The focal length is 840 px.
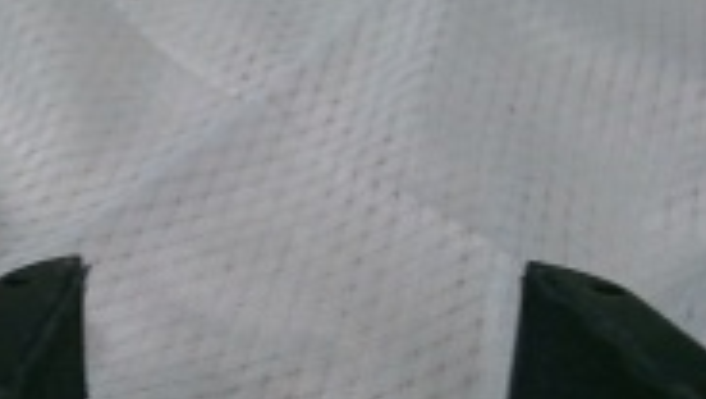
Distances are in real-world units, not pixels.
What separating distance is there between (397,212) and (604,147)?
65 millimetres

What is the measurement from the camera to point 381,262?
7.92 inches

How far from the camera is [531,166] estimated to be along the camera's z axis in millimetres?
229

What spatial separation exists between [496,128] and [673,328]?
0.499 ft

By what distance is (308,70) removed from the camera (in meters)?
0.240

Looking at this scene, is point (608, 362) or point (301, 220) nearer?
point (608, 362)

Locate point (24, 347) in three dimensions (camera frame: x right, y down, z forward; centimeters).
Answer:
(-3.1, 1.4, 7.5)

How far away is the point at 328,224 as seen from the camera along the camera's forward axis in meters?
0.205

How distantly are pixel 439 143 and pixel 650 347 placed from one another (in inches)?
5.84

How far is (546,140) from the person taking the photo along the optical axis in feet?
0.777

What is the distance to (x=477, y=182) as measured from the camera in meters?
0.222

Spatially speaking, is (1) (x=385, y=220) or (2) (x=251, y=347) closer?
(2) (x=251, y=347)

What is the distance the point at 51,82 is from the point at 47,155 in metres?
0.028

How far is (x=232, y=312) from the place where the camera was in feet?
0.620

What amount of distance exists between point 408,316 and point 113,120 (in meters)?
0.098

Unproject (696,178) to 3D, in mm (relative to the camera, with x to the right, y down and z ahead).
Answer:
(88, -5, 235)

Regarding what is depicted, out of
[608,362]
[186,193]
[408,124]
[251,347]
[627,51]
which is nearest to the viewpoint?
[608,362]

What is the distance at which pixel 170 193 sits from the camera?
0.204 meters

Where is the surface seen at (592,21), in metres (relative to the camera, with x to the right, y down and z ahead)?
(0.071, -0.053, 0.271)

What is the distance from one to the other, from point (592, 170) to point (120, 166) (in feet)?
0.405

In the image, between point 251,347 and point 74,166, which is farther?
point 74,166

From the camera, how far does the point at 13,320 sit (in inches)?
3.17

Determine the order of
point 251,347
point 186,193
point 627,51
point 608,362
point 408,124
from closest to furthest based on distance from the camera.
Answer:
point 608,362, point 251,347, point 186,193, point 408,124, point 627,51
